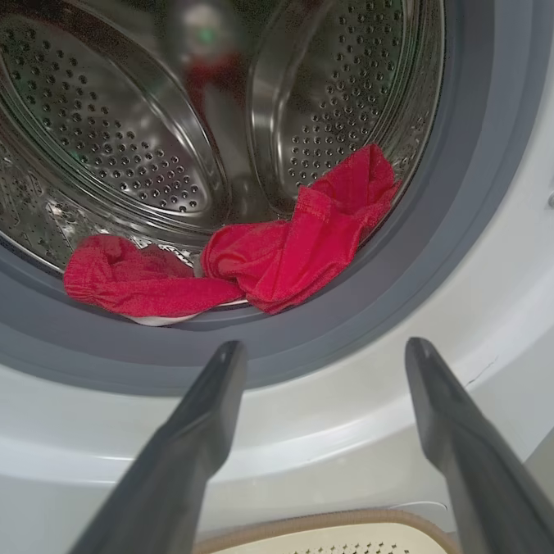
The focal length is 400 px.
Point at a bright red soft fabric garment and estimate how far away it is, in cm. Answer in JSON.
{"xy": [125, 279], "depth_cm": 26.5}
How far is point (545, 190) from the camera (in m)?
0.201
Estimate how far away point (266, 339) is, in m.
0.252
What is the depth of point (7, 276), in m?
0.223
